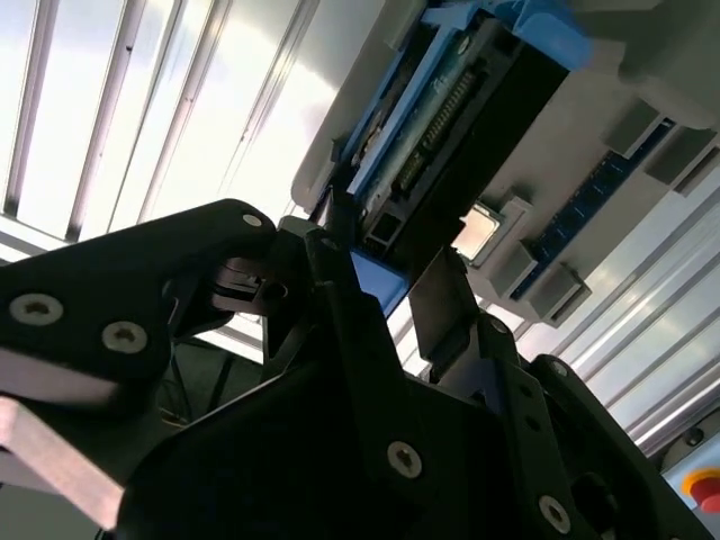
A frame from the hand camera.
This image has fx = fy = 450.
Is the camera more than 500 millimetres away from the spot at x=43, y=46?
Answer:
No
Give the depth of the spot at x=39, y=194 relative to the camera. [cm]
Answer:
Around 28.8 centimetres.
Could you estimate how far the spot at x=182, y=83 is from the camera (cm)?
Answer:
Looks like 25.4 centimetres.
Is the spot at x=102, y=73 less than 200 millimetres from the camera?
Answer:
No
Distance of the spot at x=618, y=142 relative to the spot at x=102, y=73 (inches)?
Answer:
Just about 11.7 inches.
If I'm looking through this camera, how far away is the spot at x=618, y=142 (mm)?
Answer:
Around 252 millimetres.
